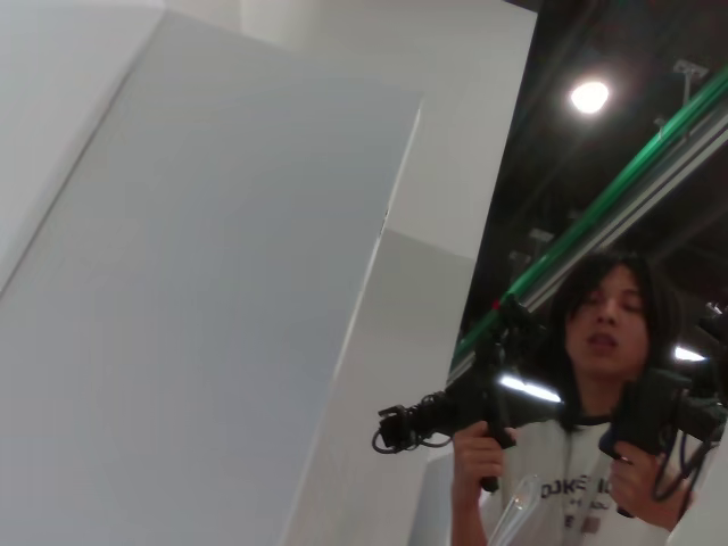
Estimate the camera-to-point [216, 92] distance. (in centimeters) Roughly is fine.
About 96 cm
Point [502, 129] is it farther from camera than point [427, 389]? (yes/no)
Yes
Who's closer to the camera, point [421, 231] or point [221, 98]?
Point [221, 98]
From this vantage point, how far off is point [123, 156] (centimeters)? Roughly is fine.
About 90 cm
